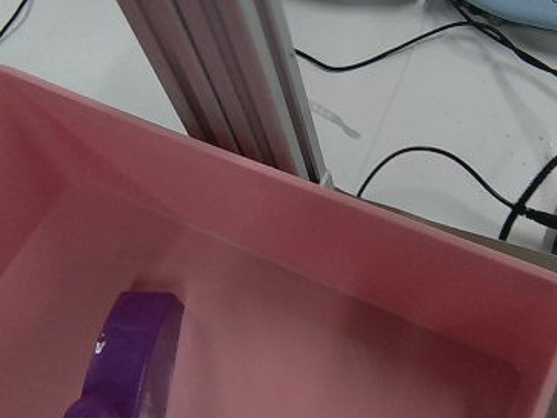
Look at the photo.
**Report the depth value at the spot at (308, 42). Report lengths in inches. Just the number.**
25.3

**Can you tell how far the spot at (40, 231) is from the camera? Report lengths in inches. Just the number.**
18.0

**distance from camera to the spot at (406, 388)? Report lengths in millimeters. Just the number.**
365

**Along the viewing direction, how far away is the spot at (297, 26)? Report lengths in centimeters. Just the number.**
65.5

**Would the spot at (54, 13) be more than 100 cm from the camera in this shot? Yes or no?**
no

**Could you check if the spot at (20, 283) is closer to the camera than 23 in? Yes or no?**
yes

